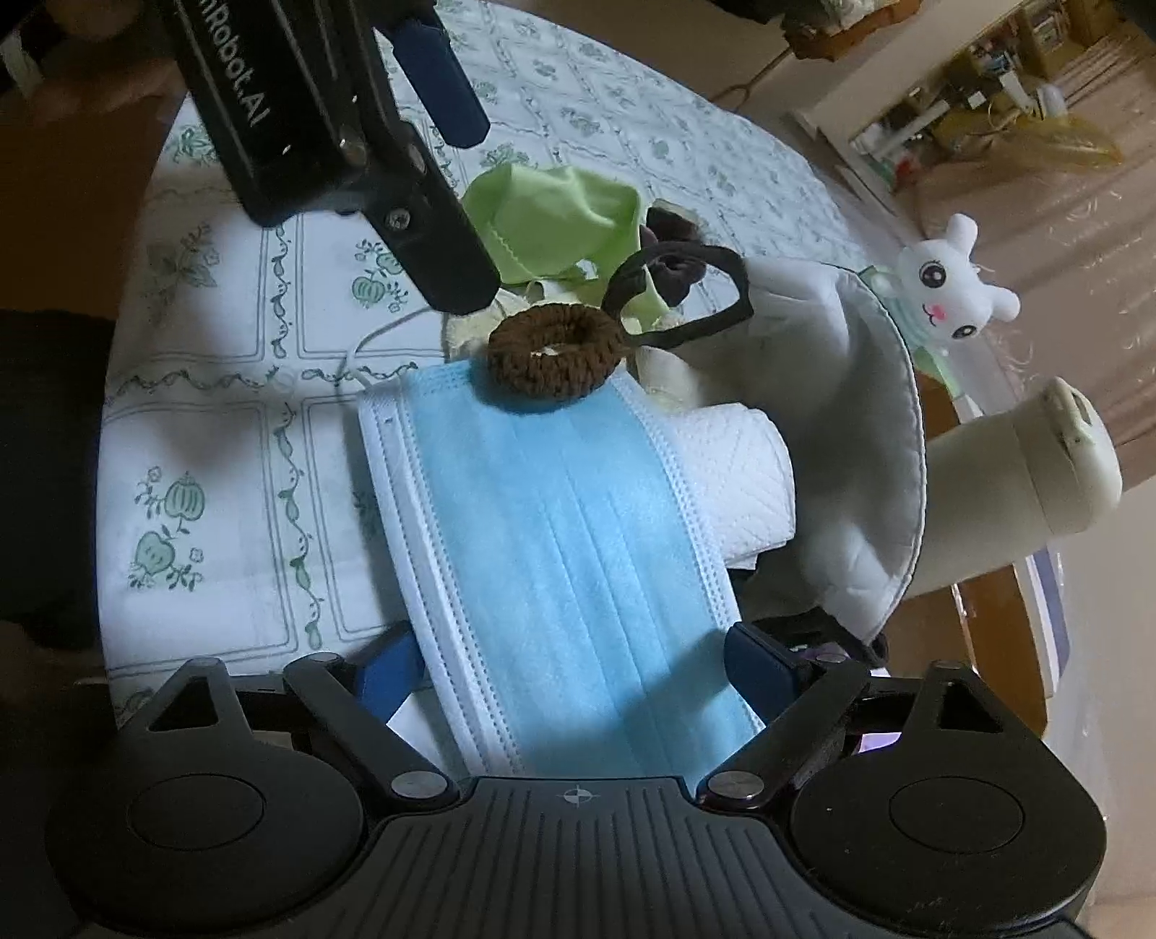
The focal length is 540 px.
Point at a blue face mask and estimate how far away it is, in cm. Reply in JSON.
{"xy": [563, 578], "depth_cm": 12.5}
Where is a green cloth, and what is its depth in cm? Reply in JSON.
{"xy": [540, 223], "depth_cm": 17.5}
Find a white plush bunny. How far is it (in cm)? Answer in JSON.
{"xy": [945, 305], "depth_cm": 41.6}
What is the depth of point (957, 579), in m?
0.18
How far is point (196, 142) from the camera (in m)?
0.15
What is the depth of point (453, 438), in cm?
13.1
